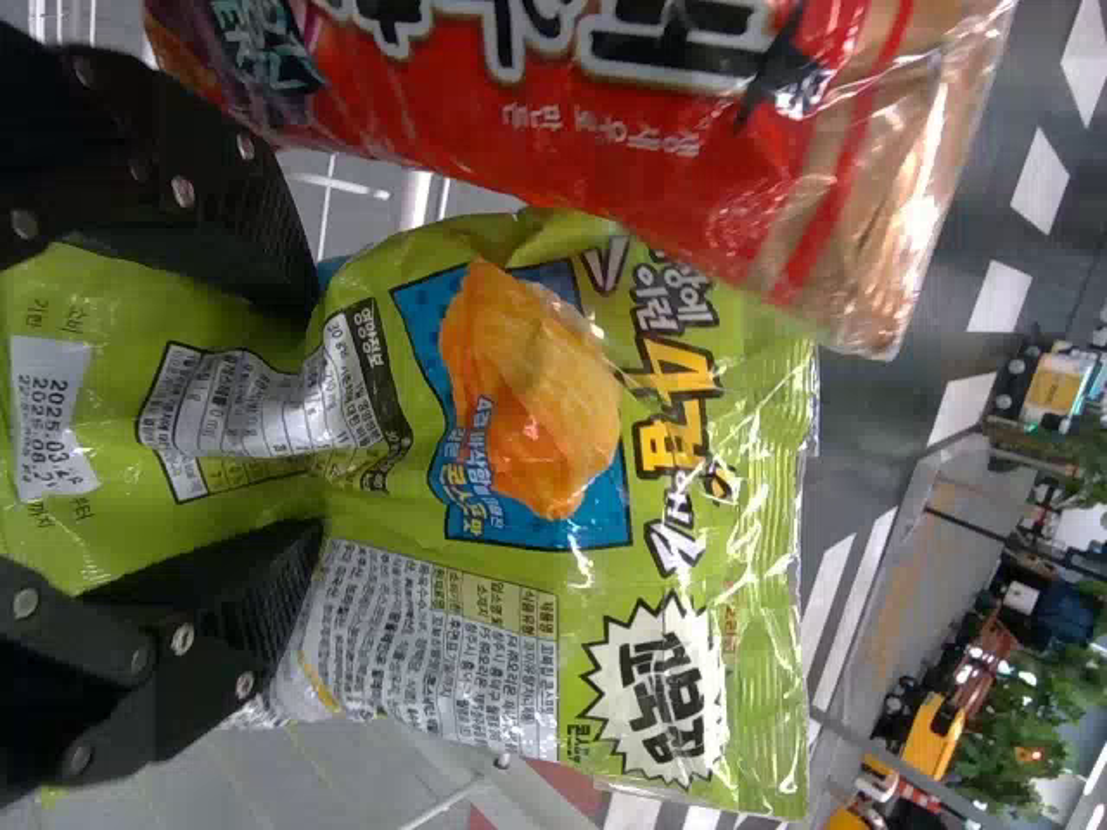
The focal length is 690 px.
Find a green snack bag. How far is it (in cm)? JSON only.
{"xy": [547, 431], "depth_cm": 12.7}
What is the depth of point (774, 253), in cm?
12.4
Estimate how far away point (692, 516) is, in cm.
13.8
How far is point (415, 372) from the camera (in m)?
0.137
